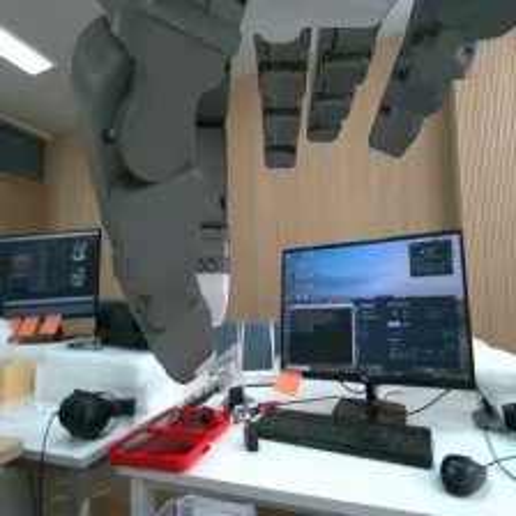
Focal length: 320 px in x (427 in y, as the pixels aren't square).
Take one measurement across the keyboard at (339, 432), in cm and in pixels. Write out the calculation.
Actual span ≈ 42.1 cm
Edge pixels: (262, 419), (432, 449)
Apparent span = sqrt((432 - 262)^2 + (449 - 419)^2) = 173 px
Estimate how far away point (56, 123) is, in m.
3.884
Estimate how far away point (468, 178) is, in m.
2.187
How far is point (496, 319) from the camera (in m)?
2.083
